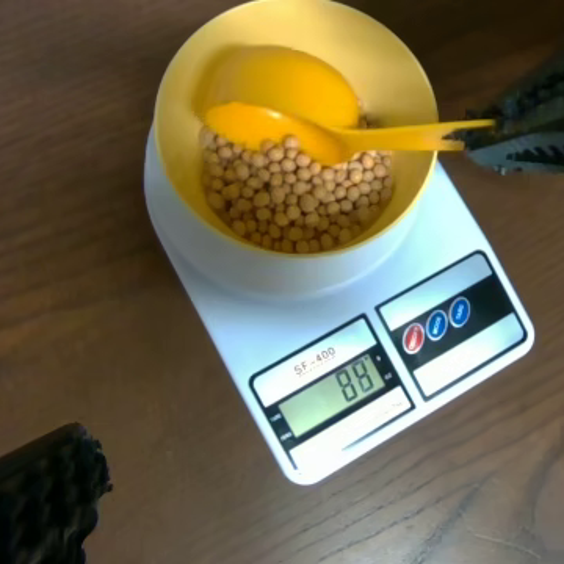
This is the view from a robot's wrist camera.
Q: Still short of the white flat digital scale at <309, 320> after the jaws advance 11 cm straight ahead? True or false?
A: true
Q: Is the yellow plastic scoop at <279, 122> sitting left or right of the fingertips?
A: From what I can see, left.
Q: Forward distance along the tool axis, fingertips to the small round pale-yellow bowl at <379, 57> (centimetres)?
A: 18.5 cm more.
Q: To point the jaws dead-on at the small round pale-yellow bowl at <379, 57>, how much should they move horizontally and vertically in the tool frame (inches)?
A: Move the gripper 0.7 in right and 2.5 in up.
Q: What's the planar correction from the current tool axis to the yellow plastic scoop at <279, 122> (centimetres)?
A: To center the yellow plastic scoop at <279, 122> on the tool axis, the gripper moves 2.5 cm left and 4.0 cm up.
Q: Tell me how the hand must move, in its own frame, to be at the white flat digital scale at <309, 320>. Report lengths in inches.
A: In the gripper's own frame, the offset from the fingertips to the white flat digital scale at <309, 320> is 0.7 in left, 2.2 in down and 5.9 in forward.
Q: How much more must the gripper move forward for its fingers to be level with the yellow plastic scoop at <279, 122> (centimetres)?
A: Approx. 13.9 cm.
